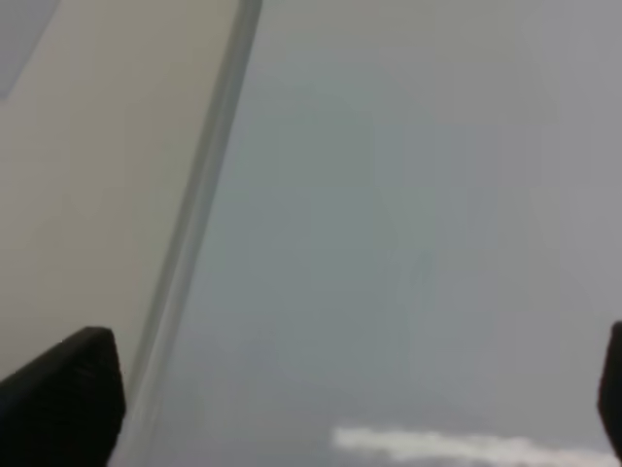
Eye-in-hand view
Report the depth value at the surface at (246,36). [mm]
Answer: Approx. 556 mm.
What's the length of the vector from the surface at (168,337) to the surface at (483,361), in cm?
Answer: Approx. 23.5 cm.
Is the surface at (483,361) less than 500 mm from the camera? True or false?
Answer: True.
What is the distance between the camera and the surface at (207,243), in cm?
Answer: Approx. 48.5 cm.
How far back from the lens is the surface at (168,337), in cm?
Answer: Approx. 46.2 cm.
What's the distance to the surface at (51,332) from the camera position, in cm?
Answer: Approx. 46.9 cm.
